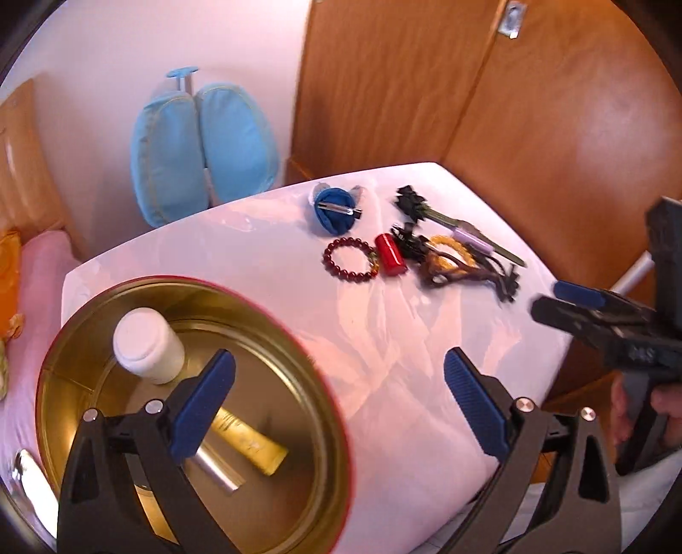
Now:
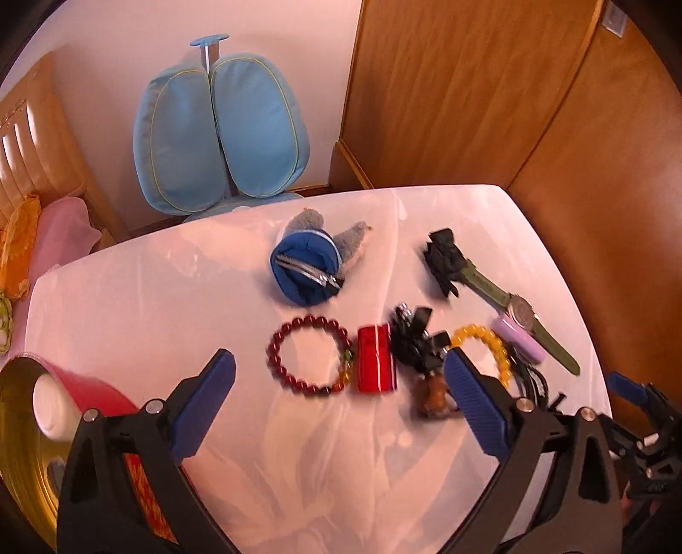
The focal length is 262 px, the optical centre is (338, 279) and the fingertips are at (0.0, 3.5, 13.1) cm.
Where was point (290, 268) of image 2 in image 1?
[327, 209]
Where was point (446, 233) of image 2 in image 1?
[408, 188]
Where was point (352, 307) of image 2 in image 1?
[365, 232]
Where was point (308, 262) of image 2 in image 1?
[338, 204]
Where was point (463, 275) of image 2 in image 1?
[424, 211]
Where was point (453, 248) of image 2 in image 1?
[414, 193]
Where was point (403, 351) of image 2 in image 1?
[403, 249]
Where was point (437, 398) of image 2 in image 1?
[434, 263]
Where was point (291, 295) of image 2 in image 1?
[329, 227]
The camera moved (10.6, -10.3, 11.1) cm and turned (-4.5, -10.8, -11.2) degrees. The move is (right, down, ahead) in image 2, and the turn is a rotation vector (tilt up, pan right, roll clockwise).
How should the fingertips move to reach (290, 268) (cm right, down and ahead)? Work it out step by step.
In image 1: (327, 209)
Lens distortion: small
Without the rotation = (327, 209) rotated by (4.5, 10.8, 11.2) degrees = (393, 189)
Parallax in x = 393 − 290 = 103 px
Pixels from centre = 393 − 338 = 55 px
Depth = (focal length × move right − pixels from centre × move ahead) / parallax = (262 × 10.6 − 55 × 11.1) / 103 = (2777.2 − 610.5) / 103 = 2166.7 / 103 = 21.0 cm
Right of the camera = (x − centre x) × depth / focal length = (290 − 338) × 21.0 / 262 = -3.8 cm
Down from the camera = (y − centre y) × depth / focal length = (268 − 279) × 21.0 / 262 = -0.9 cm
From the fingertips = (right, down, depth) − fingertips = (-3.8, -0.9, 21.0) − (0.0, 3.5, 13.1) = (-3.8, -4.4, 7.9) cm
Would closing now pinch that exact spot? no
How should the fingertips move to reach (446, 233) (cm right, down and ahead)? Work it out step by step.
In image 1: (408, 188)
Lens distortion: too large to triangulate
Depth ≈ 25.1 cm
Right of the camera ≈ 11.1 cm
Down from the camera ≈ -4.7 cm
From the fingertips = (right, down, depth) − fingertips = (11.1, -4.7, 25.1) − (0.0, 3.5, 13.1) = (11.1, -8.2, 12.0) cm
Would closing now pinch that exact spot? no
